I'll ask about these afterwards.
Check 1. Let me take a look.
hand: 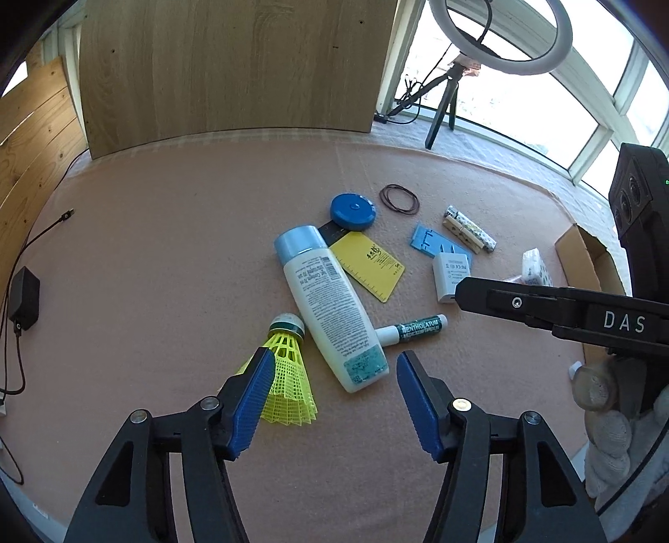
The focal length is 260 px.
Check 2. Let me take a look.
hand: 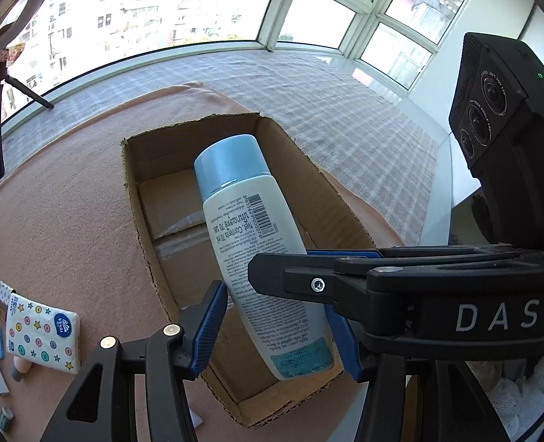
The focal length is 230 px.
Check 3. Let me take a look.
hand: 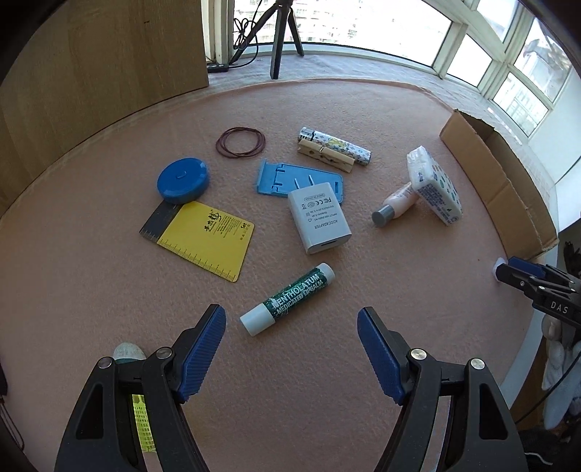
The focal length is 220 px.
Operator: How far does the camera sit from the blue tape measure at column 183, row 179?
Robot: 6.9 in.
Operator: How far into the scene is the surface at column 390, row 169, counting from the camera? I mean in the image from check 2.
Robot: 15.9 in.
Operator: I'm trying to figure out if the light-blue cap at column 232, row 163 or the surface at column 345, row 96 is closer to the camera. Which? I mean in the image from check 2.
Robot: The light-blue cap at column 232, row 163.
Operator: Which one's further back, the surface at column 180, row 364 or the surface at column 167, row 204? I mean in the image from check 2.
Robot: The surface at column 167, row 204.
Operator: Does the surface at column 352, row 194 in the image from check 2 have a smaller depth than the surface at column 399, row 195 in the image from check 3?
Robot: No.
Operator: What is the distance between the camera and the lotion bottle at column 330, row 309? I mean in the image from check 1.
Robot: 7.5 in.
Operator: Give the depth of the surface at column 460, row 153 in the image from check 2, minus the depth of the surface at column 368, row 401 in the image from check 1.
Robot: 17.9 in.
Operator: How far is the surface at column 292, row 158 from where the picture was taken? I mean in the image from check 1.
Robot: 12.7 in.
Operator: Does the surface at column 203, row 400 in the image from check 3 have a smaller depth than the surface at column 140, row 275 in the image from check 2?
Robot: Yes.
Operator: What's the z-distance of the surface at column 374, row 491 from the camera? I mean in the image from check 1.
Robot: 5.8 in.
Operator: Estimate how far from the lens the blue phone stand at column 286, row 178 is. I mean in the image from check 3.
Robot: 7.8 in.
